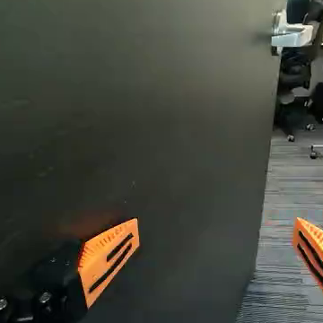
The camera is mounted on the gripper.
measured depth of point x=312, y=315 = 28.4 inches.
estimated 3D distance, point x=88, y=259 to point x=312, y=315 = 41.4 inches.
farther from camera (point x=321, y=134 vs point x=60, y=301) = Point x=321, y=134.
